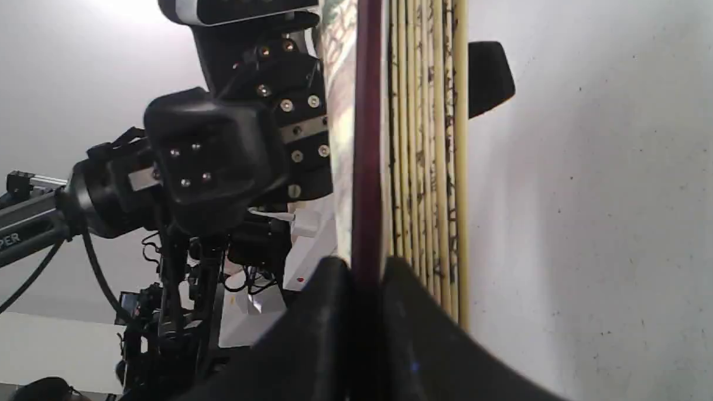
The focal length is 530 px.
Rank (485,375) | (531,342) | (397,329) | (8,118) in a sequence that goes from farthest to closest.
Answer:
1. (8,118)
2. (531,342)
3. (397,329)
4. (485,375)

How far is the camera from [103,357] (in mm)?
3422

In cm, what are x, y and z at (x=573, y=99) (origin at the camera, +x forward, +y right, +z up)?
(26.3, 10.9, 5.1)

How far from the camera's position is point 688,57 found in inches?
7.83

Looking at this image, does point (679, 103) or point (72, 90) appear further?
point (72, 90)

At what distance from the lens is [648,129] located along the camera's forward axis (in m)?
0.212

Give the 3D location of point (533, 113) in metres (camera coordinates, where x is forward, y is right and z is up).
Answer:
(0.296, 0.100, 0.049)

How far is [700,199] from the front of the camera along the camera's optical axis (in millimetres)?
184

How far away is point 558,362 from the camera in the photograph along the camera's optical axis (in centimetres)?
24.1

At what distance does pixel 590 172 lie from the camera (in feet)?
0.791

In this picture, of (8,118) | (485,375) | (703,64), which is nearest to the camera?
(485,375)

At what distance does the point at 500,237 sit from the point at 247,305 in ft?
4.183

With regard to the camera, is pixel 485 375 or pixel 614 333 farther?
pixel 614 333

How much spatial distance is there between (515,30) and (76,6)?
3.120 metres

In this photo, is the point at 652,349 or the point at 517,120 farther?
the point at 517,120

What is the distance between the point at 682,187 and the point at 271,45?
0.585 ft

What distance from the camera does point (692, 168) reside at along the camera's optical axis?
18.9cm

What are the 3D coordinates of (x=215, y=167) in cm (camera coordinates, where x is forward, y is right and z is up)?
(22.5, -6.0, 1.4)

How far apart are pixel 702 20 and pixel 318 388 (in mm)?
207

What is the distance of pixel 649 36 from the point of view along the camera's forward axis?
22.0 cm

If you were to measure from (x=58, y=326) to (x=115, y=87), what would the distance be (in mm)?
1627

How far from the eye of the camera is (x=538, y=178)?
0.280 meters

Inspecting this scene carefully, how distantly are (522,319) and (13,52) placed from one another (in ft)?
10.880
